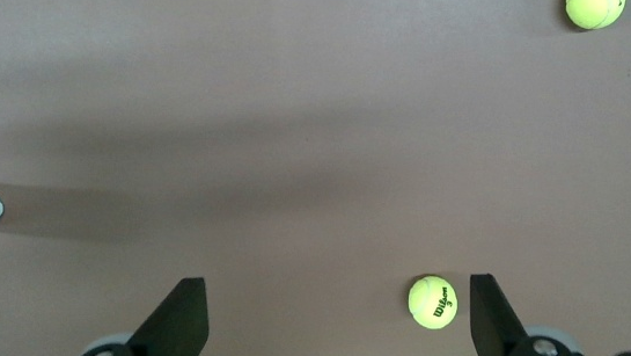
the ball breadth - 6.7 centimetres
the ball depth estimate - 59.9 centimetres
